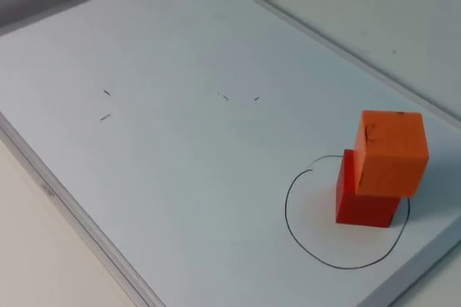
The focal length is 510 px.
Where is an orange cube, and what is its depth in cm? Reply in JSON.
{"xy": [392, 148], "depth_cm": 40.5}
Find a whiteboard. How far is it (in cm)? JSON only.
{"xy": [177, 116], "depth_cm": 57.4}
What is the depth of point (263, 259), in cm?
45.8
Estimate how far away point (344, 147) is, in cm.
54.8
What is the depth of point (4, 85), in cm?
60.3
